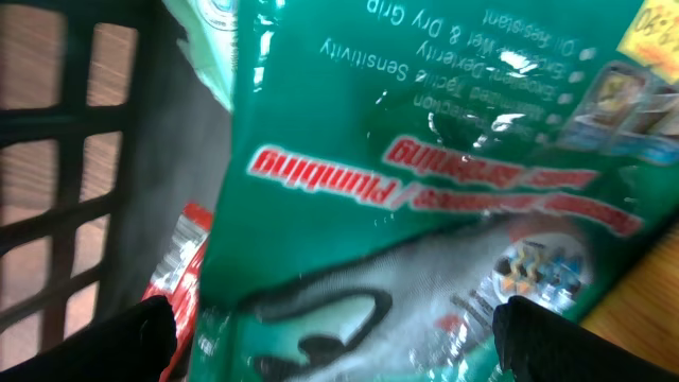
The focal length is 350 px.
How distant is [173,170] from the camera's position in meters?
0.14

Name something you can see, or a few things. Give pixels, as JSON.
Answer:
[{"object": "packet", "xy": [425, 159]}]

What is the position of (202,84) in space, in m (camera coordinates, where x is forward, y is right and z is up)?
(0.128, -0.052, 0.040)

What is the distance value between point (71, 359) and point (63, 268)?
94 millimetres

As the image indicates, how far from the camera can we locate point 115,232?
0.489 ft

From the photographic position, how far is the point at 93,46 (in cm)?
10.3

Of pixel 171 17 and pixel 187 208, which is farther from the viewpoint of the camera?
pixel 187 208

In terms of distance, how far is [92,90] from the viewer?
11.0 centimetres

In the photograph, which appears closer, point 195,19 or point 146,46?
point 195,19

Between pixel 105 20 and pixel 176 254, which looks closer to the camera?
pixel 105 20

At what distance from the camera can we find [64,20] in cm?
9.3

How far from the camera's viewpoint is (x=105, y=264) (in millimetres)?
153

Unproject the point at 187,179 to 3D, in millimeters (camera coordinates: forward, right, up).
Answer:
(145, -65, 5)

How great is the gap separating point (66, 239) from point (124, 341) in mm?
78

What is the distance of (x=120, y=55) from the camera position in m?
0.11

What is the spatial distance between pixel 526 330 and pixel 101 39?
0.15 meters

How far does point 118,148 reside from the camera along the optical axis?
12.9 centimetres
